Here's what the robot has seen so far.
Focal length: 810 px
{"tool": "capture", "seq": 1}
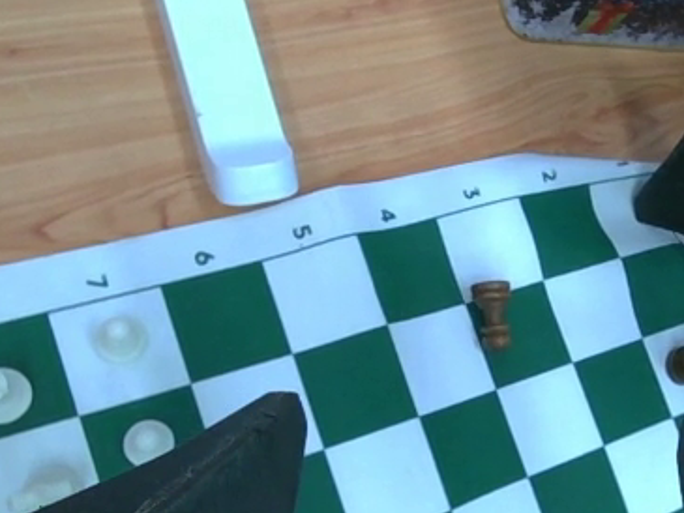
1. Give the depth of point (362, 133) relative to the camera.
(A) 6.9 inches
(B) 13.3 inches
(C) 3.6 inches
B
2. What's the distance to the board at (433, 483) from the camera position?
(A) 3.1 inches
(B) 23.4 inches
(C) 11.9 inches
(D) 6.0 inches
C
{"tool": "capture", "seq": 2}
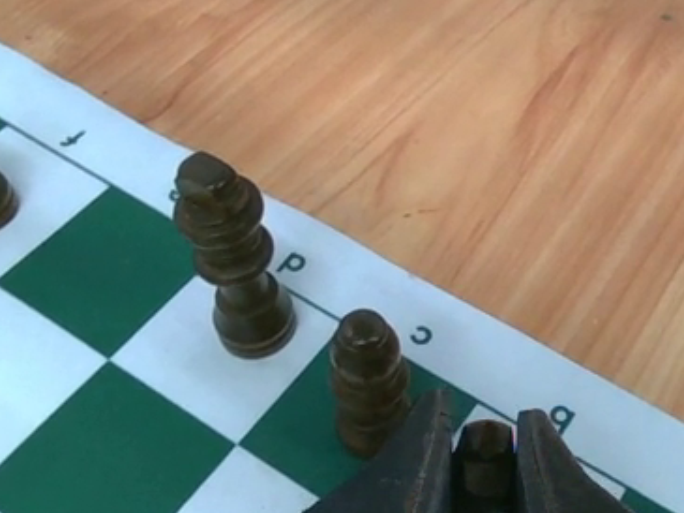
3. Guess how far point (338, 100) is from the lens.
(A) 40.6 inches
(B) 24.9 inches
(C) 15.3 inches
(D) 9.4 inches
D
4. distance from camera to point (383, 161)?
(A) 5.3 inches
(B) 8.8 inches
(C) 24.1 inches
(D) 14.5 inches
B
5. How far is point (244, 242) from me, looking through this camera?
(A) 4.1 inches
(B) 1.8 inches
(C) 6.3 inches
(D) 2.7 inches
C
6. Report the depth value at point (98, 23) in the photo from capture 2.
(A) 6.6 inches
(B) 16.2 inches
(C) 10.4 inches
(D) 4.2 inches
C
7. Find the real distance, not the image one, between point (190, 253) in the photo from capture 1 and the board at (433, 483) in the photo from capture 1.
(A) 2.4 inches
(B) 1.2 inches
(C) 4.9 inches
C
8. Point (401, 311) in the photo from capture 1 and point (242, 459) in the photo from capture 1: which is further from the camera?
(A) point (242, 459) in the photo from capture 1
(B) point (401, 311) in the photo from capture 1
B
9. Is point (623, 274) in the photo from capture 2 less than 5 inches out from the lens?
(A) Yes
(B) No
B
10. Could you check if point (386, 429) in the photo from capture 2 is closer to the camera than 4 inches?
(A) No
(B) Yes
A
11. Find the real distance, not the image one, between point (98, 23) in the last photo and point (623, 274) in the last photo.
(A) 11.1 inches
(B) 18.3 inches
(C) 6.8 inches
C
